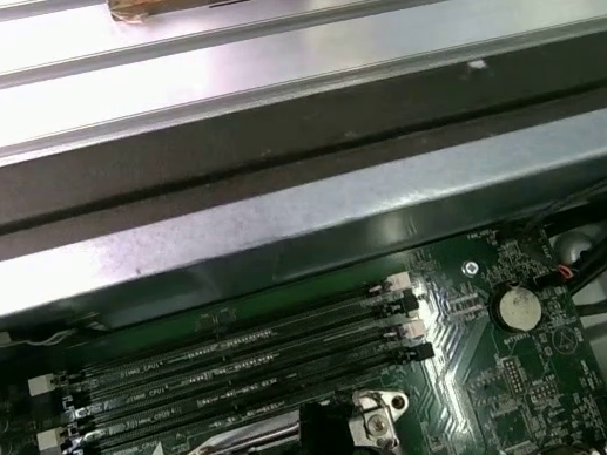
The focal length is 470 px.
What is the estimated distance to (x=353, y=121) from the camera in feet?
0.209

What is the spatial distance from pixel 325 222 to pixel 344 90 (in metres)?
0.019

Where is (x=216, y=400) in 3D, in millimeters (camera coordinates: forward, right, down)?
(193, -37, 73)

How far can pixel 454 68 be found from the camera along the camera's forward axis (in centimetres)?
6.7

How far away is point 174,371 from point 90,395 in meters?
0.035

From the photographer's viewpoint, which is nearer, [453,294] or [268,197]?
[268,197]

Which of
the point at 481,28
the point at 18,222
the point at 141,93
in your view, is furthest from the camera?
the point at 481,28

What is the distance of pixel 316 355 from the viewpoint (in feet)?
0.660

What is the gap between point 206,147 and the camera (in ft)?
0.199

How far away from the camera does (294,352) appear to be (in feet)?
0.659

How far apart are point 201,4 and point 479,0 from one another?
0.163m

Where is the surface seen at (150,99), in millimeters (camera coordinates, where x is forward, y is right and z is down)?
(243, -80, -67)

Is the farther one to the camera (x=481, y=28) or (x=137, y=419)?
(x=481, y=28)

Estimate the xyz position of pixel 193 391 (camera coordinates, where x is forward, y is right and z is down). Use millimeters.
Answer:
(193, -47, 69)

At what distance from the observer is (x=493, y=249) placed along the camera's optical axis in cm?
22.3

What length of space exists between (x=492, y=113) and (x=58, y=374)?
18.1cm

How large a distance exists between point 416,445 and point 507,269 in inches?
3.61

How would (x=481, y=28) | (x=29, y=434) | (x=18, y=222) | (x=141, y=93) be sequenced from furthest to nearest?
1. (x=481, y=28)
2. (x=141, y=93)
3. (x=29, y=434)
4. (x=18, y=222)

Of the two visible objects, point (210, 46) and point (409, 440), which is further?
point (210, 46)

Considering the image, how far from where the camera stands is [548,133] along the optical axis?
0.068 m

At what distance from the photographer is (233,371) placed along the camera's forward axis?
0.645 ft

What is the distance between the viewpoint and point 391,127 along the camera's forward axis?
6.4 centimetres

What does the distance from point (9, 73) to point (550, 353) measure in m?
0.301
